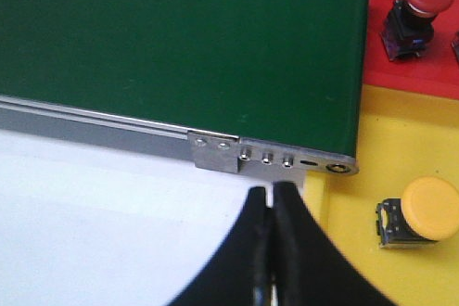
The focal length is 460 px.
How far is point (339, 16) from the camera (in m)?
0.343
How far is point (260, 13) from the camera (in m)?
0.339
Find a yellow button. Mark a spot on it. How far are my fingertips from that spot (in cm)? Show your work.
Where the fingertips would meet: at (279, 221), depth ≈ 11.7 cm
Yellow button: at (432, 204), depth ≈ 27.4 cm
Forward = object depth - fingertip depth = 27.4 - 11.7 = 15.7 cm
Right of the fingertips ≈ 9.5 cm
Down from the fingertips ≈ 3.3 cm
Distance = √(forward² + right² + down²) = √(15.7² + 9.5² + 3.3²) = 18.6 cm
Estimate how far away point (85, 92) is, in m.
0.302
